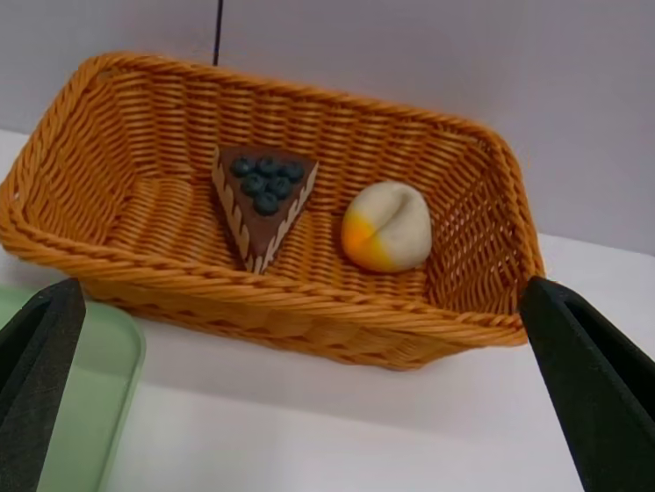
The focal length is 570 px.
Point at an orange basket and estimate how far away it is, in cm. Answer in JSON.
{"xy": [104, 209], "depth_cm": 38.8}
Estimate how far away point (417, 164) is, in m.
0.410
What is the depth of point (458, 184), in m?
0.403
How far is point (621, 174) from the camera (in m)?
0.424
